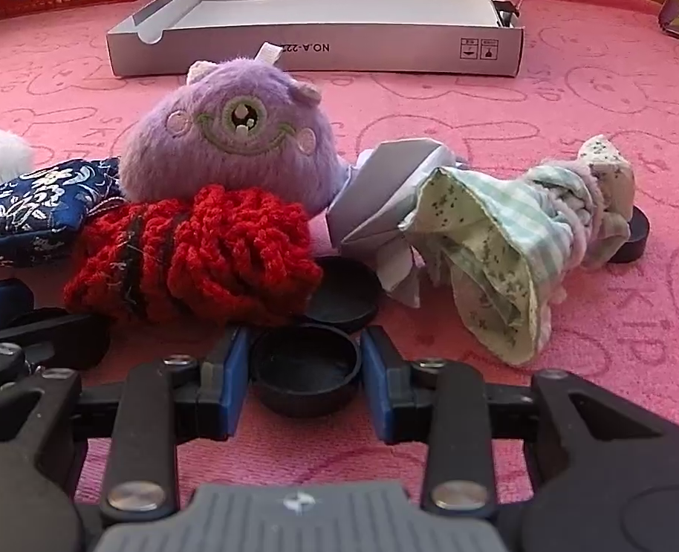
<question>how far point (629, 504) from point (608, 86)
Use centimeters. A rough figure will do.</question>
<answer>36 centimeters</answer>
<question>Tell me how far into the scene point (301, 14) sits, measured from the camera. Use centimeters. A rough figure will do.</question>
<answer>47 centimeters</answer>
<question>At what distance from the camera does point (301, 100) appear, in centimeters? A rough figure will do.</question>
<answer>18 centimeters</answer>
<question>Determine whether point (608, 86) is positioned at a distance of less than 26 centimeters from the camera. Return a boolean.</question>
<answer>false</answer>
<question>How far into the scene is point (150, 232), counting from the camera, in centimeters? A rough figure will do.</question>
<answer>17 centimeters</answer>
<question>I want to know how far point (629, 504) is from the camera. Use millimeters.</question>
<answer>56 millimeters</answer>
